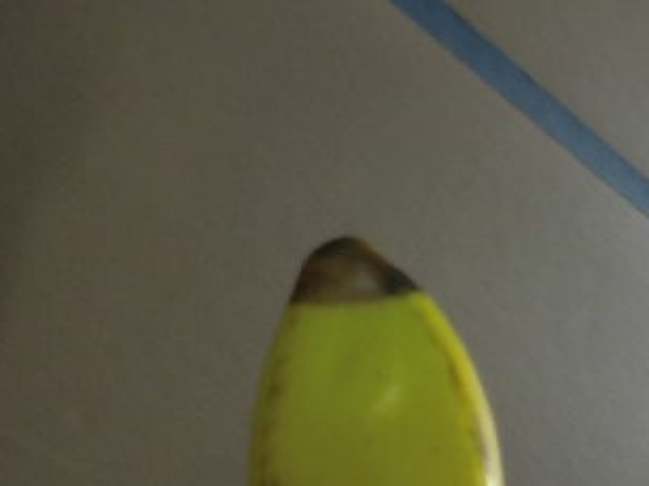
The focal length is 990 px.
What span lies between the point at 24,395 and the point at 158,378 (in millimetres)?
34

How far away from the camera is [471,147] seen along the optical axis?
0.294 meters

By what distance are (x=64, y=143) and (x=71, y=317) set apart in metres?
0.043

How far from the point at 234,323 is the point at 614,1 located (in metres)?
0.160

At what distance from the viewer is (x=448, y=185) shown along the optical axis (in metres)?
0.292

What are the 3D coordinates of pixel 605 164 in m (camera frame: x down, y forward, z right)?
(-0.026, 0.325, 0.092)

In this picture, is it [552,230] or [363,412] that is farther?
[552,230]

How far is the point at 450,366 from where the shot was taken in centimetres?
12.7

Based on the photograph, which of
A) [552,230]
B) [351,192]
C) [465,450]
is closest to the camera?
[465,450]

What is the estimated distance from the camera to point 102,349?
24.6 cm

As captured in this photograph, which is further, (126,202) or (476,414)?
(126,202)

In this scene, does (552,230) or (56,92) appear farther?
(552,230)

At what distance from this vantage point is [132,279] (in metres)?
0.246

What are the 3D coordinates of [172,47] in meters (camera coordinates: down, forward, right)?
(-0.048, 0.238, -0.037)

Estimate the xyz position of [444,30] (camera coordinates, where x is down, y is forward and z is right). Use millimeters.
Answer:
(-61, 279, 34)

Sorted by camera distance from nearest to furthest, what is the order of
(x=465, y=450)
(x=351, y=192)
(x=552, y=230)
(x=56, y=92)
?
(x=465, y=450)
(x=56, y=92)
(x=351, y=192)
(x=552, y=230)

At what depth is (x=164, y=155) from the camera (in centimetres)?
24.3

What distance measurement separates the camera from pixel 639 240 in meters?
0.342

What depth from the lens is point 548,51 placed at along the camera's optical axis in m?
0.302

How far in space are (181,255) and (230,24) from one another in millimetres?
60

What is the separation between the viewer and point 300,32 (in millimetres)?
256

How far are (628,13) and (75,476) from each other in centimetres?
21.8

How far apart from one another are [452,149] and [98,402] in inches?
4.84
